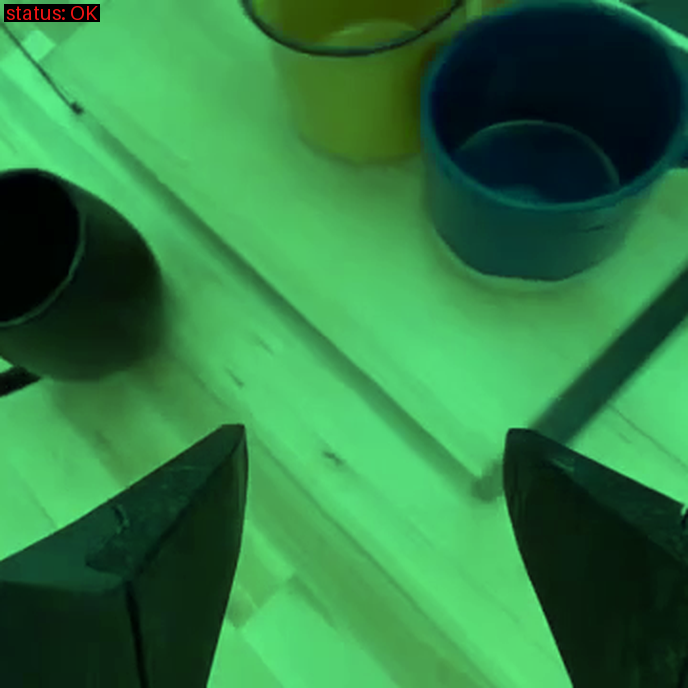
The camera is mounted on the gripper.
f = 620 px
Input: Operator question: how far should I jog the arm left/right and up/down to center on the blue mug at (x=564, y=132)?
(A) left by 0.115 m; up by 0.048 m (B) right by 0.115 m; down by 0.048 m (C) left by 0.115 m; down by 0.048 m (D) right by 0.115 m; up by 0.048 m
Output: D
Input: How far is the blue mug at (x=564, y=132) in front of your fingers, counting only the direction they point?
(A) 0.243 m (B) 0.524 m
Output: A
